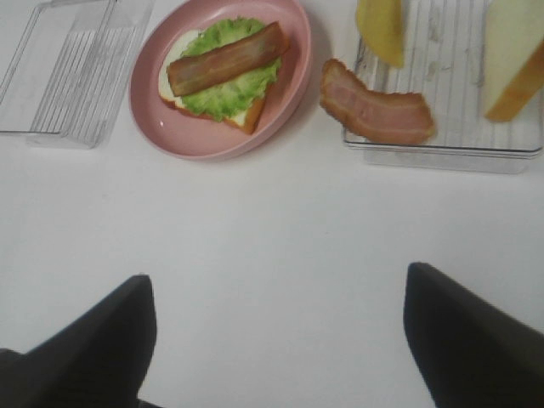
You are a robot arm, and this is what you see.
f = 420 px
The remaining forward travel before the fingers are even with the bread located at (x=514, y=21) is 210 millimeters.
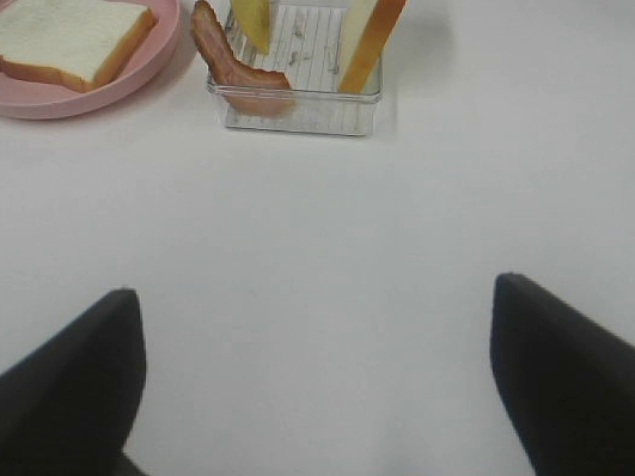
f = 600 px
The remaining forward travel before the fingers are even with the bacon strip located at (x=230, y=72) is 353 millimeters.
